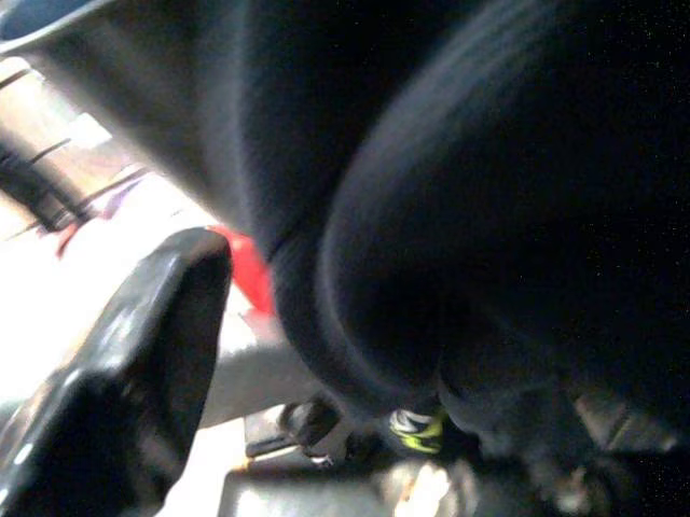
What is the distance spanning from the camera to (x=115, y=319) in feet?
0.200

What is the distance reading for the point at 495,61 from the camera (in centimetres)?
5.3

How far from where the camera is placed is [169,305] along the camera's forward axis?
0.217 feet

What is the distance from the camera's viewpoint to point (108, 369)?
0.184 feet

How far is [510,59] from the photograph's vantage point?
0.052 meters
